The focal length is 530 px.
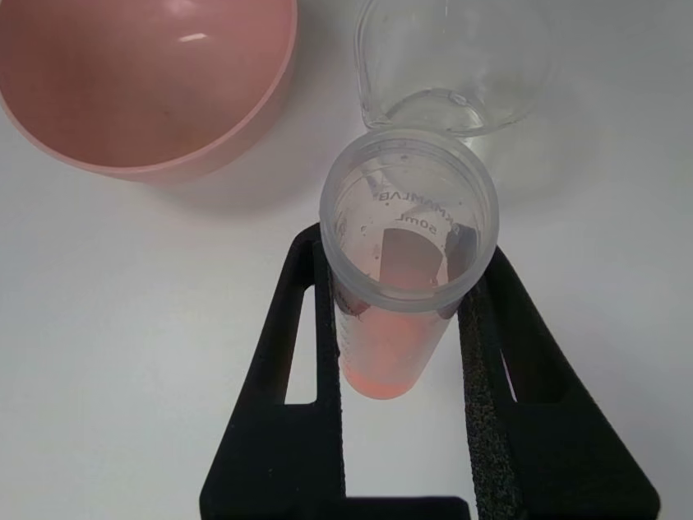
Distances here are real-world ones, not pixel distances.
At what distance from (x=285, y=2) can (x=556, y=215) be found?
184mm

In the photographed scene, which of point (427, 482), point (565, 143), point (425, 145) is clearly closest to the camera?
point (425, 145)

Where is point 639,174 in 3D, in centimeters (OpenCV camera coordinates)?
(16.7, -4.9, 30.0)

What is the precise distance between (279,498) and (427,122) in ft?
0.903

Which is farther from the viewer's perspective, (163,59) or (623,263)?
(163,59)

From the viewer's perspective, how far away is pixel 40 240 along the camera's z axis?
0.318m

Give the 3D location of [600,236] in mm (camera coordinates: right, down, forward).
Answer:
(142, -13, 294)

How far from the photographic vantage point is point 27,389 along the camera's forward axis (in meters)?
0.302

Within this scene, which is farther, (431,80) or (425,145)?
(431,80)

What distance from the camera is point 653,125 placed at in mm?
305

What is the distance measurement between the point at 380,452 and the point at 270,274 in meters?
0.115

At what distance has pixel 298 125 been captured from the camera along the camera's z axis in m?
0.321

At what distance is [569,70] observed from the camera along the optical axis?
0.315m

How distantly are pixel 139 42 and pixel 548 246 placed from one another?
0.877 feet

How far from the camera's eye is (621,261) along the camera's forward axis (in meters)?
0.291

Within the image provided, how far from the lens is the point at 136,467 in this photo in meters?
0.289

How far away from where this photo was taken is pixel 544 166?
0.999ft

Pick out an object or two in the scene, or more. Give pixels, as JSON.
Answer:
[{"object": "container", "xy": [453, 49]}, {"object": "open-topped tube", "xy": [385, 363]}]
